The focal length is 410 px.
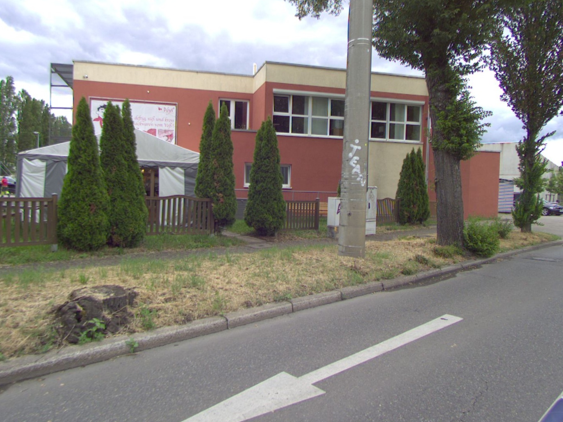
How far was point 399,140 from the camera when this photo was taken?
20.6m

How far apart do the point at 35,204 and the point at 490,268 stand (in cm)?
1036

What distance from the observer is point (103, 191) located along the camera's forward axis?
820cm

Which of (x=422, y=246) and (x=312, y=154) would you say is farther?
(x=312, y=154)

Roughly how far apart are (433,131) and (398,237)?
3566 millimetres

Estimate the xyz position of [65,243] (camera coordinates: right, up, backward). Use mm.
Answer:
(-4396, -634, -7988)

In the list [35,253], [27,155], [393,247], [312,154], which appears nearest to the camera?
[35,253]

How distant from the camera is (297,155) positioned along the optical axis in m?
19.1

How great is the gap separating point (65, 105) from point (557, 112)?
65.7ft

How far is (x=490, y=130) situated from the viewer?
10114mm

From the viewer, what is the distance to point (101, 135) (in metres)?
8.56

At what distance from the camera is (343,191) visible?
27.2 feet

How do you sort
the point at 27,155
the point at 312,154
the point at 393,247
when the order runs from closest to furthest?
the point at 393,247 → the point at 27,155 → the point at 312,154

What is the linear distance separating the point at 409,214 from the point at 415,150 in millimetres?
5050

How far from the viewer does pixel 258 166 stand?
11584mm

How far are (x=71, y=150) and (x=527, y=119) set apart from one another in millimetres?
15367

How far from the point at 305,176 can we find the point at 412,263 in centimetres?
1124

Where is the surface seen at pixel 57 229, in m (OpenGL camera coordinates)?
(-4.47, -0.35, -7.80)

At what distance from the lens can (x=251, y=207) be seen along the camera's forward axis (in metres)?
11.6

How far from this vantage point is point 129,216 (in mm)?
8517

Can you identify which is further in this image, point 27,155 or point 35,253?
point 27,155

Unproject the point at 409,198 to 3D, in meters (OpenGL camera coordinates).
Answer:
(5.20, 0.52, -17.16)
